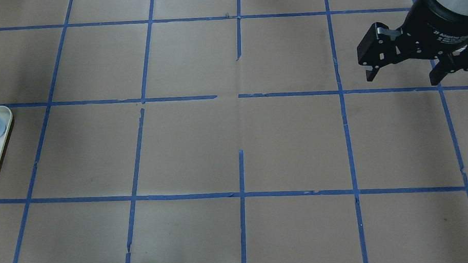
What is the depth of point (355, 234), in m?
0.741
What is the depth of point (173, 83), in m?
0.909
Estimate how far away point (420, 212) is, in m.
0.750
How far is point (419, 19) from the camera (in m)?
0.396
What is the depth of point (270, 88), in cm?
88.7
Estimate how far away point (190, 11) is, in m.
0.997
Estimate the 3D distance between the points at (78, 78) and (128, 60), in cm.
13.8
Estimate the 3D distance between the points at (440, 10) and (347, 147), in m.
0.492
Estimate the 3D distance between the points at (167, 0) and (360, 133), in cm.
63.4
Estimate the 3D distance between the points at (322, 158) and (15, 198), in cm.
69.9
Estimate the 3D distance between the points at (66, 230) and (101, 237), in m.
0.079
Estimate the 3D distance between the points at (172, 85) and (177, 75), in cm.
3.0
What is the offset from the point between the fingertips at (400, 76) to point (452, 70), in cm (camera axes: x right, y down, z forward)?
4.7, -0.5, -4.8
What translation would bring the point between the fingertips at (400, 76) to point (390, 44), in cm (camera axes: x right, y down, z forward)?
-3.7, -3.9, -5.0
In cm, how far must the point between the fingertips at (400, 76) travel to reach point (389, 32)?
11.2
